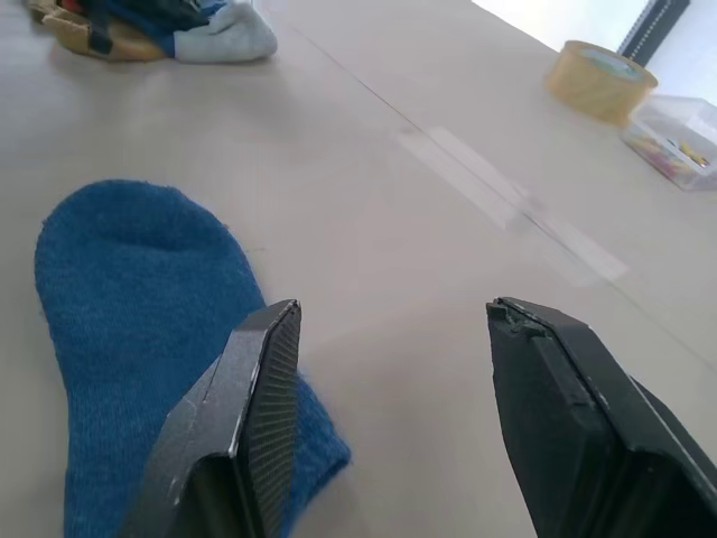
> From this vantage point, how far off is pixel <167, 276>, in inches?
About 6.7 in from the camera.
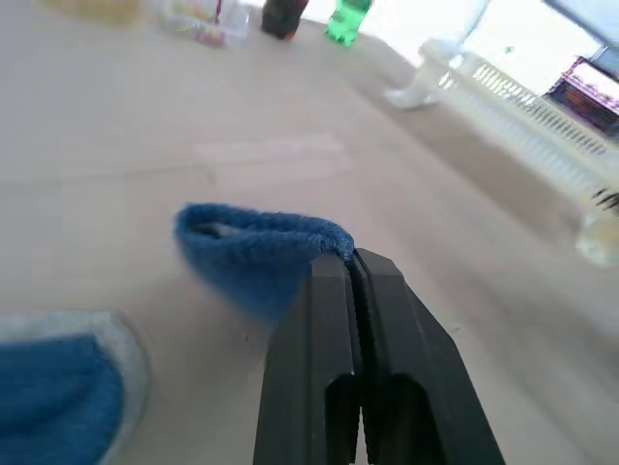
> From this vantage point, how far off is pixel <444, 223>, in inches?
About 16.0 in from the camera.
